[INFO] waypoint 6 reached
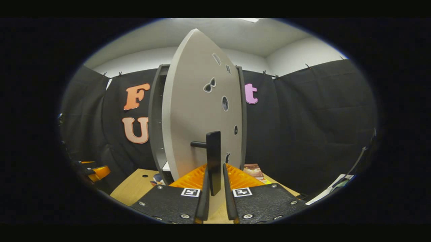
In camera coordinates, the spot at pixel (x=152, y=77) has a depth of 88.4cm.
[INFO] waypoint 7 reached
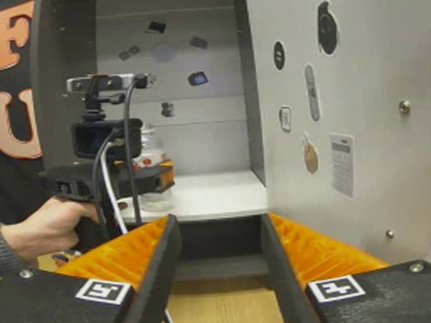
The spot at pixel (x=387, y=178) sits 18.1cm from the camera.
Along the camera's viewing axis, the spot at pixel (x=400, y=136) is 16.0cm out.
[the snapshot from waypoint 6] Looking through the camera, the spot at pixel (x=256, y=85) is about 106.2cm away.
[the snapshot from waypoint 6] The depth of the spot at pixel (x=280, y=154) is 105.1cm.
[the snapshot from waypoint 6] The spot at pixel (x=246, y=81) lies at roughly 104.0cm from the camera.
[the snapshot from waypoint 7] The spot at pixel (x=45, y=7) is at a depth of 40.8cm.
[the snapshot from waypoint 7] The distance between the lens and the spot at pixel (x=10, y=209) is 99.2cm.
